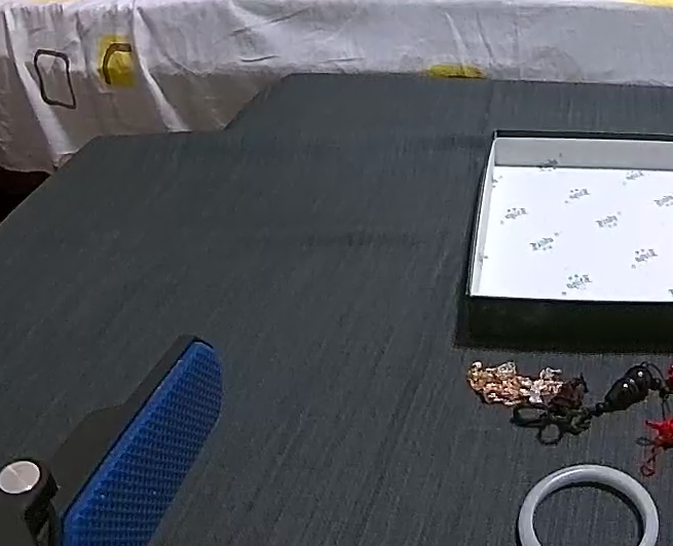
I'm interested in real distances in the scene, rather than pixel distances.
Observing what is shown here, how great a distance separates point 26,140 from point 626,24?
106.3 cm

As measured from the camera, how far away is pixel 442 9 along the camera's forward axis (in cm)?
73.7

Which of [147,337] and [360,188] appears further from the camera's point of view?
[360,188]

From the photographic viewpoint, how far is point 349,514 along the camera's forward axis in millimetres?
313

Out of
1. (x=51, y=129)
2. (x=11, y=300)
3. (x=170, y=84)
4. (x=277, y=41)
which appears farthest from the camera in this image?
(x=51, y=129)

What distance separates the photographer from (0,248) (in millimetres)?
545

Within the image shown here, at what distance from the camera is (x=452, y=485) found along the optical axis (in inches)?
12.49

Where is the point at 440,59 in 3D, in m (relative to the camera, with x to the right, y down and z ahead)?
(0.126, -0.268, 0.756)

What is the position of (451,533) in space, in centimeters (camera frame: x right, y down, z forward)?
(5.1, 13.2, 29.6)

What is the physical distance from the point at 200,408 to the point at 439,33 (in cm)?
72.6

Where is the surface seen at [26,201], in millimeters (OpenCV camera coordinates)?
(-328, -59, 605)

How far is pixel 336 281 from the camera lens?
45.3 cm

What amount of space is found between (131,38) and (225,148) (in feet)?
1.446

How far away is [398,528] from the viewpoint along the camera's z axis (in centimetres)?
30.4

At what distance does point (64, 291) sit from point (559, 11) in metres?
0.620

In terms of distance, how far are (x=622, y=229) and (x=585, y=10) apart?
14.47 inches

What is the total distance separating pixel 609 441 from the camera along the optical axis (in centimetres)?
31.6

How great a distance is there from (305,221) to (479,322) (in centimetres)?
18.6

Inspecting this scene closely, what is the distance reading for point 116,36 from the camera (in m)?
0.934

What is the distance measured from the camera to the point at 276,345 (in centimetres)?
41.4

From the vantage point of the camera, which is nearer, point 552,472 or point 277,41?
point 552,472

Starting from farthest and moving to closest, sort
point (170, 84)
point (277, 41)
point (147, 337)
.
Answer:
1. point (170, 84)
2. point (277, 41)
3. point (147, 337)

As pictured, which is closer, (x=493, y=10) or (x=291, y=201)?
(x=291, y=201)
